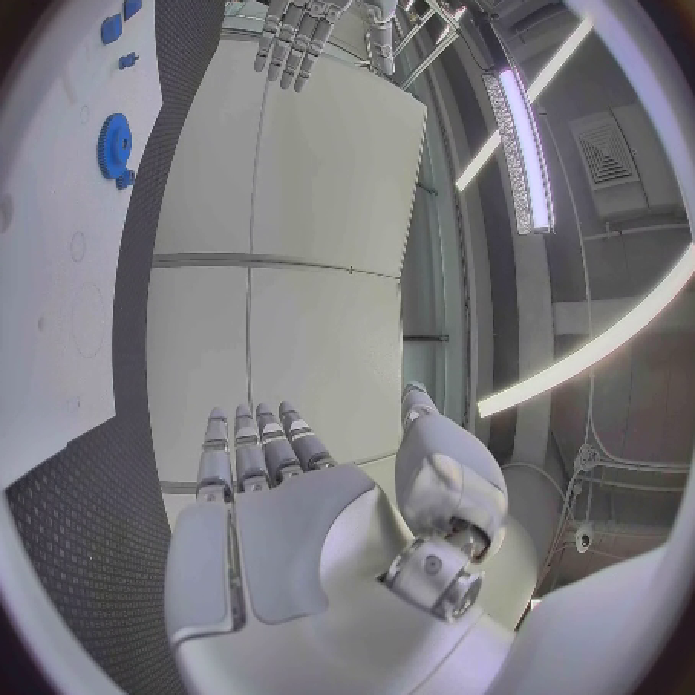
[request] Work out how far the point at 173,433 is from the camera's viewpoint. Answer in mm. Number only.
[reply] 642
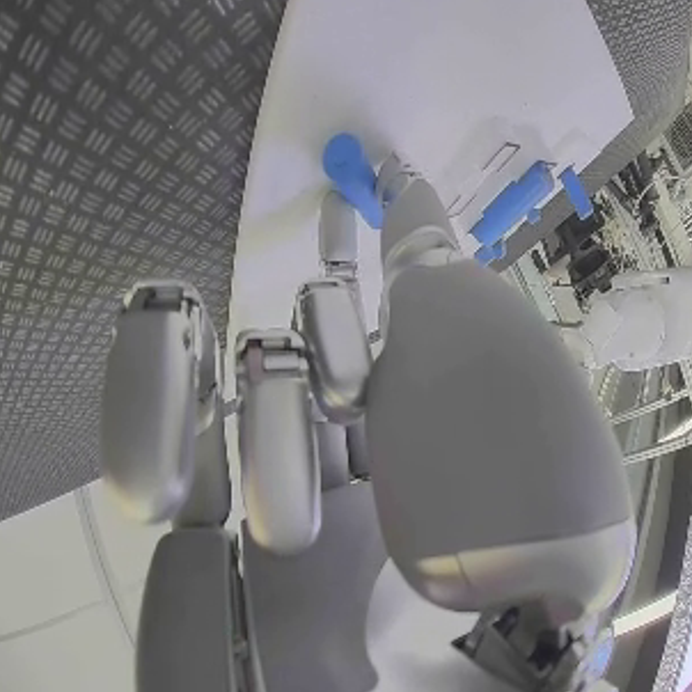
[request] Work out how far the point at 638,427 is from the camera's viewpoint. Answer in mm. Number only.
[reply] 1766
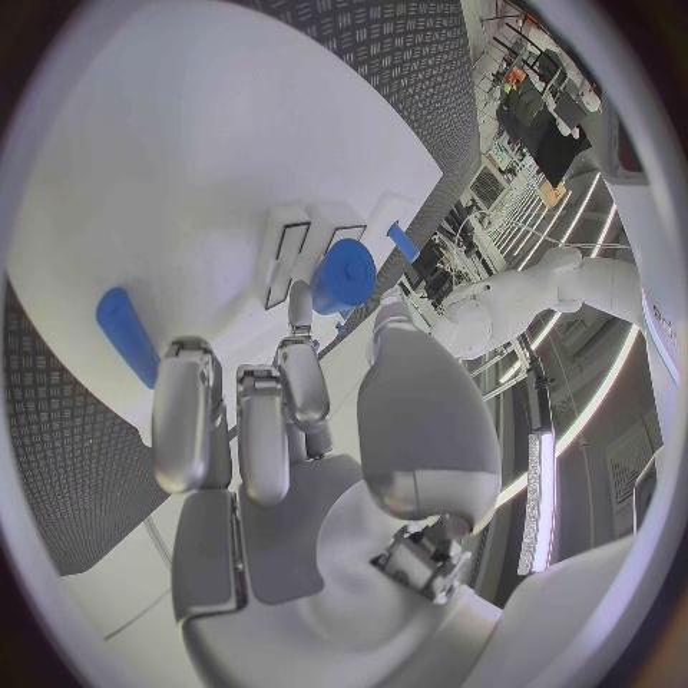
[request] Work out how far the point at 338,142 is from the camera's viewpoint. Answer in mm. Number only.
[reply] 82
